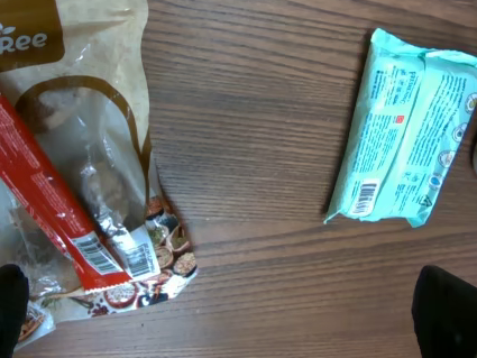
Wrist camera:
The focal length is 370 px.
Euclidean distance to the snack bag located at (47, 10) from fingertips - 15.6 cm.
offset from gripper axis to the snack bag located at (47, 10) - Left 8.1 cm / up 5.9 cm.
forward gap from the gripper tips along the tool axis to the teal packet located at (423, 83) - 14.5 cm.
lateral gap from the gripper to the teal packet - Right 12.6 cm.
